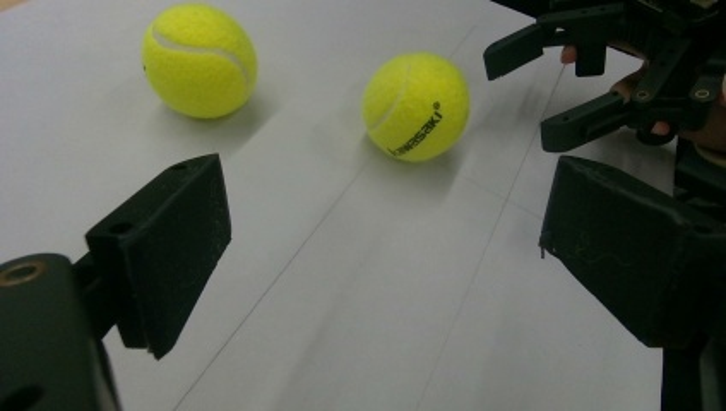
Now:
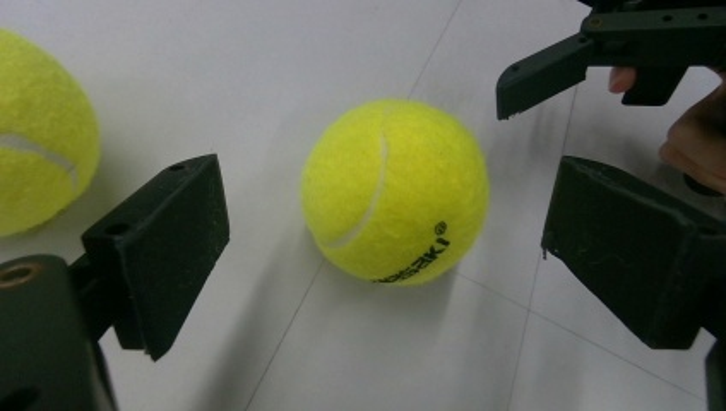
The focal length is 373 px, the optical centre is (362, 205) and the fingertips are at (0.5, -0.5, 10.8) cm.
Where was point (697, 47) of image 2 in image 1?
[607, 28]
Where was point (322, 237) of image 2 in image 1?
[373, 120]
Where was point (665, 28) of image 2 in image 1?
[584, 16]
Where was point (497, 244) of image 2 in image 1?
[487, 162]
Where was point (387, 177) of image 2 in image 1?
[408, 78]
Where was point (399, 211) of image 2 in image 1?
[414, 94]
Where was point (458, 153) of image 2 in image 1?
[447, 70]
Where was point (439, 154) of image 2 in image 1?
[436, 69]
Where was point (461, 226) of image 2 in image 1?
[449, 108]
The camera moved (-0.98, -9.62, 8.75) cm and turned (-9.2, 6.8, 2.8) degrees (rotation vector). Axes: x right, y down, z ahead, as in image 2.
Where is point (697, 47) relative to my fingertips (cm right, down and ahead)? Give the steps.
Match in image 1: (607, 28)
Lens distortion: small
Without the rotation = (607, 28) rotated by (9.2, -6.8, -2.8) degrees = (557, -48)
Shift in x = 557 - 697 = -140 px
Pixels from centre = 557 - 362 = 195 px
Depth = (focal length * move right - pixels from centre * move ahead) / shift = (373 * (-0.98) - 195 * 8.75) / (-140) = (-365.54 - 1706.25) / (-140) = -2071.79 / (-140) = 14.8 cm
Right of the camera = (x - centre x) * depth / focal length = (697 - 362) * 14.8 / 373 = 13.3 cm
Down from the camera = (y - centre y) * depth / focal length = (47 - 205) * 14.8 / 373 = -6.3 cm
From the fingertips = (right, down, depth) - fingertips = (13.3, -6.3, 14.8) - (0.5, -0.5, 10.8) = (12.8, -5.8, 4.0) cm
Would closing now pinch that exact spot? no
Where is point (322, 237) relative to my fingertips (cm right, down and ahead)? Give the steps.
Match in image 1: (373, 120)
Lens distortion: small
Without the rotation = (373, 120) rotated by (9.2, -6.8, -2.8) degrees = (322, 54)
Shift in y = 54 - 237 = -183 px
Pixels from centre = 54 - 205 = -151 px
Depth = (focal length * move down - pixels from centre * move ahead) / shift = (373 * (-9.62) - (-151) * 8.75) / (-183) = (-3588.26 - (-1321.25)) / (-183) = -2267.01 / (-183) = 12.4 cm
Right of the camera = (x - centre x) * depth / focal length = (322 - 362) * 12.4 / 373 = -1.3 cm
Down from the camera = (y - centre y) * depth / focal length = (237 - 205) * 12.4 / 373 = 1.1 cm
From the fingertips = (right, down, depth) - fingertips = (-1.3, 1.1, 12.4) - (0.5, -0.5, 10.8) = (-1.8, 1.6, 1.6) cm
Would closing now pinch that exact spot? no
